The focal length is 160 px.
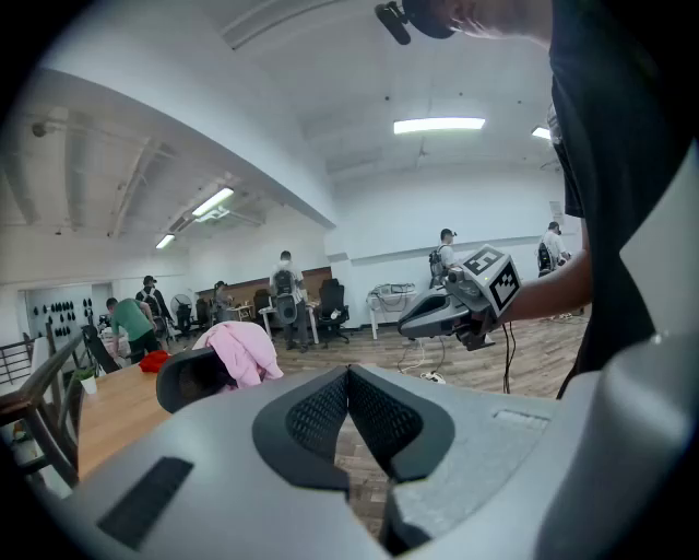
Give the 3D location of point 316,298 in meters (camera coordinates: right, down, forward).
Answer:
(-0.728, 0.353, 3.550)

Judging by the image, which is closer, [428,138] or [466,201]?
[428,138]

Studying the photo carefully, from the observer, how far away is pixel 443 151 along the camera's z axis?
230.4 centimetres

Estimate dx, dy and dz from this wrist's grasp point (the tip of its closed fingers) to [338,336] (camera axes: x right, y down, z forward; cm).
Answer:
(-23.5, 101.3, 303.5)

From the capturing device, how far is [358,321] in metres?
3.351

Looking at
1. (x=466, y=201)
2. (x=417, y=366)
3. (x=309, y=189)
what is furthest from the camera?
(x=466, y=201)

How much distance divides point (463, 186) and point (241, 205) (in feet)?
15.412

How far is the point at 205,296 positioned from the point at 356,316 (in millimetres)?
4919

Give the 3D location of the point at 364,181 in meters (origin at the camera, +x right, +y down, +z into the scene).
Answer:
(0.294, -2.036, 3.034)

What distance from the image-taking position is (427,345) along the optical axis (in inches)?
86.69

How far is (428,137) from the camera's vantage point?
201.4 centimetres

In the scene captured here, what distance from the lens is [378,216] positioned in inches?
120.31

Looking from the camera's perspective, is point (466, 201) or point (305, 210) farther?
point (466, 201)

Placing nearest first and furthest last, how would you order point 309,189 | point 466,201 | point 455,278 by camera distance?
1. point 455,278
2. point 309,189
3. point 466,201

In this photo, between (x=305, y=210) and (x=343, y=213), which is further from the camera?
(x=343, y=213)

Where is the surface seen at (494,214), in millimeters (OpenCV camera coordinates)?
(2821, -1309, 2498)

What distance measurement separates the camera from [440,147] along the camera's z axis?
7.238 ft

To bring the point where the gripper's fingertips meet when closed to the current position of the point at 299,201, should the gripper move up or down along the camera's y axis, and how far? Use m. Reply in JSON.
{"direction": "up", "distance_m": 1.004}

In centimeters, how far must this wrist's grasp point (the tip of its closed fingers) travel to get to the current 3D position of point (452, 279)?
20.3

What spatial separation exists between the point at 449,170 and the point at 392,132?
1.430 m

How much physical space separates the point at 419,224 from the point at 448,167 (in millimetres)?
1368

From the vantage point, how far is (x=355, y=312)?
3.347 metres

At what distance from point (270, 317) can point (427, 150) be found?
4.931 m

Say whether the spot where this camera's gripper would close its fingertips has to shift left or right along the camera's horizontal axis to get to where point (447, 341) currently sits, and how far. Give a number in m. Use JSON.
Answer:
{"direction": "right", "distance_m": 1.420}

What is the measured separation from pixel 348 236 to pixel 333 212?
562mm

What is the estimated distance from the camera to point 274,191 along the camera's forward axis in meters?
1.465

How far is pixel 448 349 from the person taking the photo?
1956 mm
